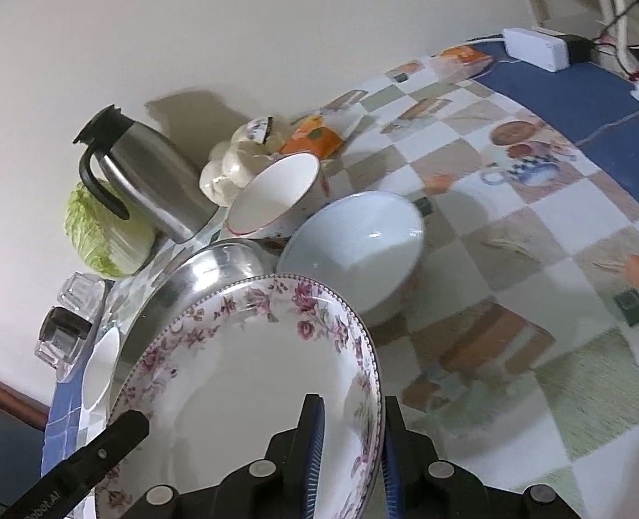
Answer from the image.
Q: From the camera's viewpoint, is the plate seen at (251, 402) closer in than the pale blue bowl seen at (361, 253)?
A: Yes.
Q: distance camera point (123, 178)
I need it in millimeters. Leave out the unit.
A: 472
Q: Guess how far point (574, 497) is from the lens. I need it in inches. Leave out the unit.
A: 4.1
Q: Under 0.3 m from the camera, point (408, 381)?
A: Yes.
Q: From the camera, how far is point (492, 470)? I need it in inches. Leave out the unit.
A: 5.6
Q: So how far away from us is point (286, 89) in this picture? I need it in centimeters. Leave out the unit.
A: 55.6
